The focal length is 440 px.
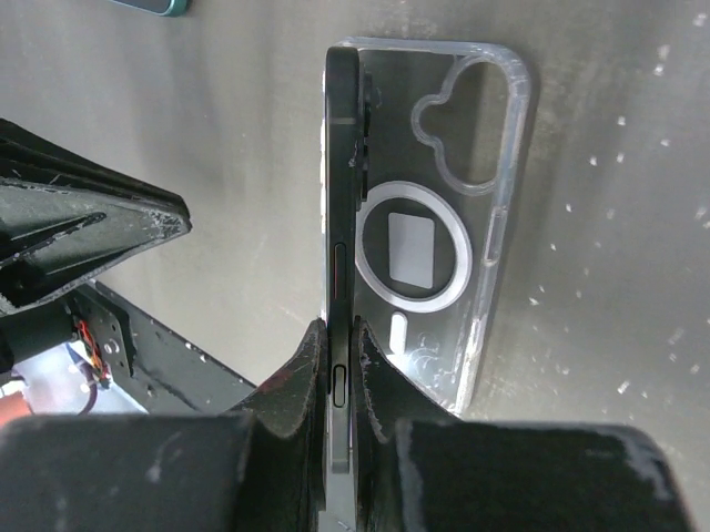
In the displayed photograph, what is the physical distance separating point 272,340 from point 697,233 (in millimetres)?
206

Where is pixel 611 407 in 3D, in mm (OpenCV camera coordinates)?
(92, 49, 153)

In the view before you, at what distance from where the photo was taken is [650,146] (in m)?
0.120

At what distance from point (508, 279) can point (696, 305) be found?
0.055 metres

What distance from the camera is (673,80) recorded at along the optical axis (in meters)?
0.112

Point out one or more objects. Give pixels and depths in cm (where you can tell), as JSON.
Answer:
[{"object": "black phone", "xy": [342, 188], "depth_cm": 10.7}, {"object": "clear phone case", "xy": [444, 222]}]

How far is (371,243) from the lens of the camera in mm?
187

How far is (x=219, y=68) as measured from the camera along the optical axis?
0.659 ft

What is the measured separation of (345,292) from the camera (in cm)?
12.0

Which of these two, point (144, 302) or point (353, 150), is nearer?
point (353, 150)

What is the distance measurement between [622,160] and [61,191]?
198 millimetres

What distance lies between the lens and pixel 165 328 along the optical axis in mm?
332

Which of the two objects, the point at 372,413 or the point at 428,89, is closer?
the point at 372,413

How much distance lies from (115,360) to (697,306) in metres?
0.422

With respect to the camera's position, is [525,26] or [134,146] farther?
[134,146]

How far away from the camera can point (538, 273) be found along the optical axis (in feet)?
0.495

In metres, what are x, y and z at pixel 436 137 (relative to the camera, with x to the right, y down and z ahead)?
(0.029, -0.047, 0.154)

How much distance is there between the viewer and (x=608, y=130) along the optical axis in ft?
0.406
